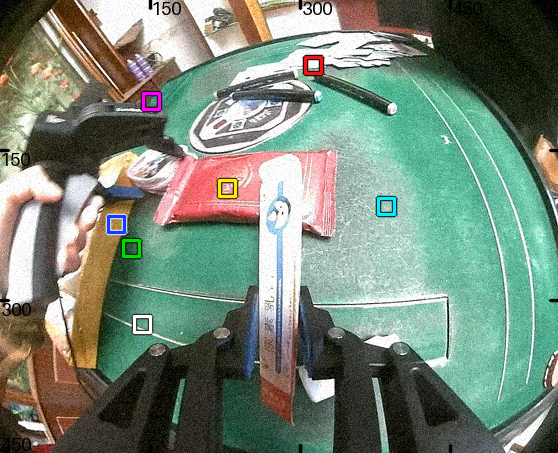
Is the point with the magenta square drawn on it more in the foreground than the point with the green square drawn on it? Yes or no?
No.
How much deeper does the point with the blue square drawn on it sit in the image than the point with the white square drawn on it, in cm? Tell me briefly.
The point with the blue square drawn on it sits 5.4 centimetres further back.
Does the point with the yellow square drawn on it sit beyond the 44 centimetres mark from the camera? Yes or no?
No.
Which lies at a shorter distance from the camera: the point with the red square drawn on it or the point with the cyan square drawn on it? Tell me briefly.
The closer one is the point with the cyan square drawn on it.
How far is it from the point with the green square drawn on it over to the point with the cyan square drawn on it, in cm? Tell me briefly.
approx 28.5 centimetres
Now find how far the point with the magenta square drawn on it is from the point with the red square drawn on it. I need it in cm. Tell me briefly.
roughly 52.0 centimetres
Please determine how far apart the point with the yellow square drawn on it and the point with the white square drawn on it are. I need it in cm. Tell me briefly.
Just about 16.4 centimetres.
